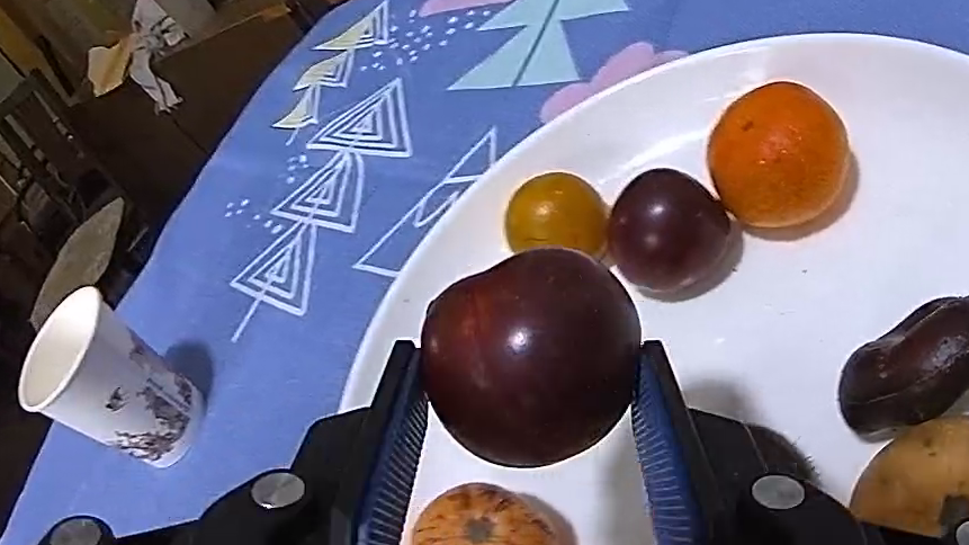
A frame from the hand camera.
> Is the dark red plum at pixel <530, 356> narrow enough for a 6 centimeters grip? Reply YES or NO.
YES
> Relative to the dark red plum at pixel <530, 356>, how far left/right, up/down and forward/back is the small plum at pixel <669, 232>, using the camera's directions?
4.2 centimeters right, 1.4 centimeters up, 9.8 centimeters forward
